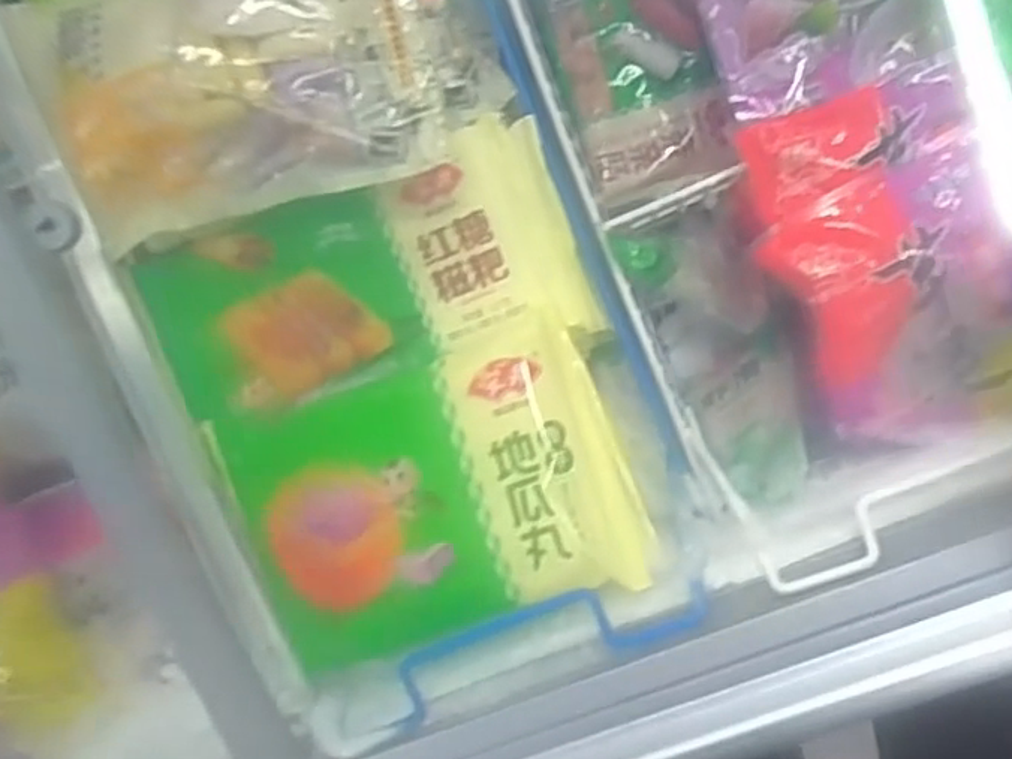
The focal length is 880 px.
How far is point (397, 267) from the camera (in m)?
0.54
